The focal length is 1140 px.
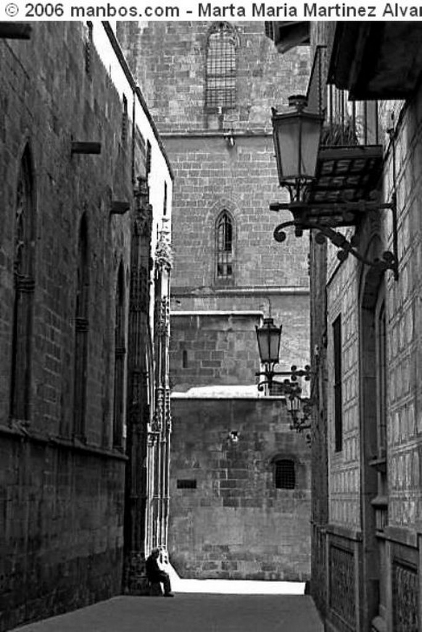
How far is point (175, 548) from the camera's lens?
31.0 meters

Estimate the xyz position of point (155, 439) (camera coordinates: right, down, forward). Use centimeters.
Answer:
(-129, 288, 2677)

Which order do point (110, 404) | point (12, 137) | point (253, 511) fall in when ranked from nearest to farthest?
point (12, 137)
point (110, 404)
point (253, 511)

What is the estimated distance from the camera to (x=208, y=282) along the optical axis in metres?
38.2

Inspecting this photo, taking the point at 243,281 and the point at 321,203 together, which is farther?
the point at 243,281

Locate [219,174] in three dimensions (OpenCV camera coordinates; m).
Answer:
(0.28, -4.83, 39.03)

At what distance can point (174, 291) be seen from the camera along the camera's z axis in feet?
125

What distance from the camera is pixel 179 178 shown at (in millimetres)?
38938

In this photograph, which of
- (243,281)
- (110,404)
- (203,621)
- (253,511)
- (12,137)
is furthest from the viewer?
(243,281)

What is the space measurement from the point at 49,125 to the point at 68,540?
6069 millimetres

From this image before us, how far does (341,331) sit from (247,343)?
22.0 m

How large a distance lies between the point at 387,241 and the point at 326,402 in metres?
6.64

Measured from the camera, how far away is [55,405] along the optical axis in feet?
53.2

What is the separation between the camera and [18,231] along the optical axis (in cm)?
1451

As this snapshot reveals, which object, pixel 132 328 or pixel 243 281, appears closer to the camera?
pixel 132 328

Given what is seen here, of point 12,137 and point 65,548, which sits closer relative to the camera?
point 12,137

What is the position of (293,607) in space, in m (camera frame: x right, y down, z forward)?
(1.38, 4.85, 19.06)

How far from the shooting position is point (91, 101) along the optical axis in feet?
63.6

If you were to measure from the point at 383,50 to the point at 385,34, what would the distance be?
12.2 inches

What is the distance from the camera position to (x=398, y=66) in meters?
6.62

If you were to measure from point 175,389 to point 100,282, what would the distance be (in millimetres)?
14348

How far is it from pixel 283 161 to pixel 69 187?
982 centimetres

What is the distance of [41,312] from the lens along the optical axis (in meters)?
15.1
